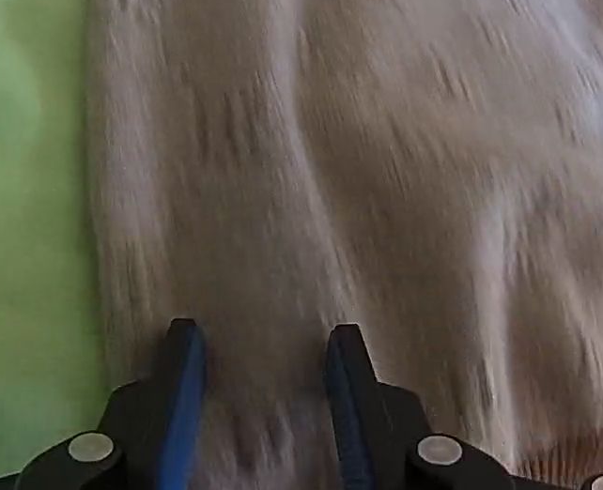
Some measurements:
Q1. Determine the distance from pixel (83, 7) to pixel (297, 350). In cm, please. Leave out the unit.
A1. 10.9

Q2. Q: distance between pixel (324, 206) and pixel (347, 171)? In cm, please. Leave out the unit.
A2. 1.3

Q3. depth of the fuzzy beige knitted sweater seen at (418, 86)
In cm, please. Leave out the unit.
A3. 18.0

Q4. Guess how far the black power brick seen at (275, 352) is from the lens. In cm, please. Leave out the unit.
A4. no black power brick visible

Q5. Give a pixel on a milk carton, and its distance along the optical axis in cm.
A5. not in the image

